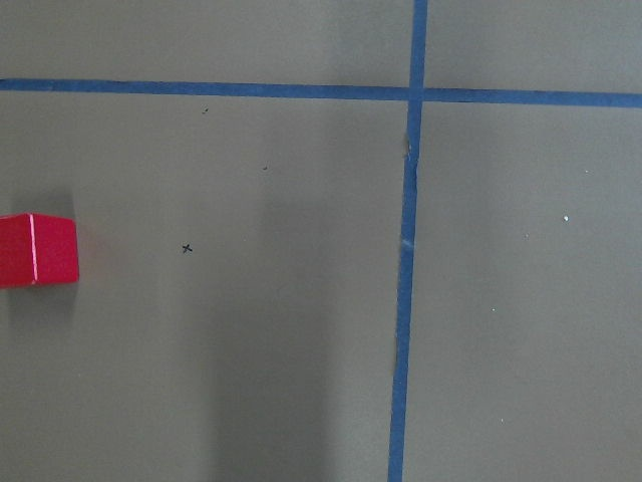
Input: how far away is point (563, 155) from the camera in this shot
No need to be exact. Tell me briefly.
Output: Maybe 335mm.
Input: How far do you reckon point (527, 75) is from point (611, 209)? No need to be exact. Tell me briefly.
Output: About 114mm.
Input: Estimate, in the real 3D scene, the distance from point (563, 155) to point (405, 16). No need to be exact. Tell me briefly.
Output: Approximately 155mm.
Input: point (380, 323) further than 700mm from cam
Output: no
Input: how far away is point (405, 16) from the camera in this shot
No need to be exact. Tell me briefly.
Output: The depth is 349mm.
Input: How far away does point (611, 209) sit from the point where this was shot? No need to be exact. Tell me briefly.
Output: I'd say 331mm.
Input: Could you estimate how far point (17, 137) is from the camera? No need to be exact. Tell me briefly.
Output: It's 370mm away.
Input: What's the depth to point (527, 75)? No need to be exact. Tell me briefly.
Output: Roughly 340mm from the viewpoint.
